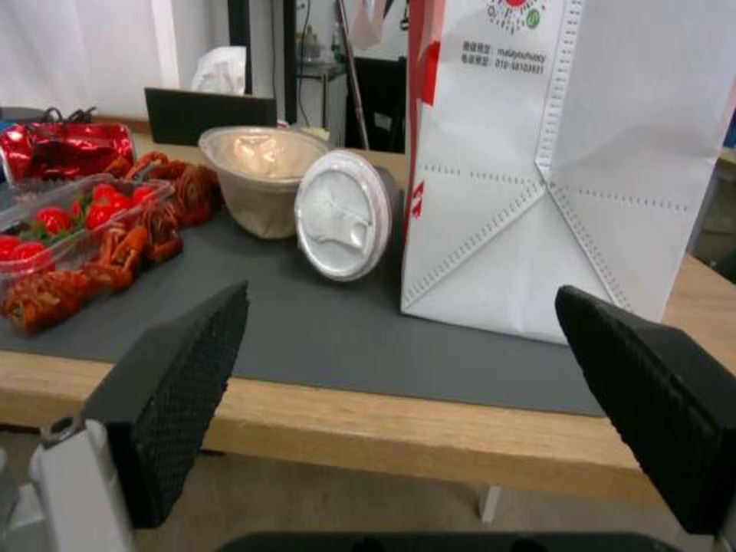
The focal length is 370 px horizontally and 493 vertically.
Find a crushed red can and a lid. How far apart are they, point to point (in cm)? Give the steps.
Crushed red can: at (62, 150), depth: about 47.3 cm
Lid: at (341, 208), depth: about 32.0 cm
Difference in the image plane: about 38.1 cm
Depth difference = 47.3 - 32.0 = 15.3 cm
Straight-line distance = sqrt(difference in the image plane^2 + depth difference^2) = sqrt(38.1^2 + 15.3^2) = 41.1 cm
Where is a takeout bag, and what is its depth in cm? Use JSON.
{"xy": [568, 121], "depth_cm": 25.8}
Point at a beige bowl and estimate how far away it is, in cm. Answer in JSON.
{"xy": [269, 181], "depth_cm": 34.4}
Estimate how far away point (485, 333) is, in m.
0.31
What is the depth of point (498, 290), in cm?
30.4
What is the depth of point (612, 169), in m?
0.26
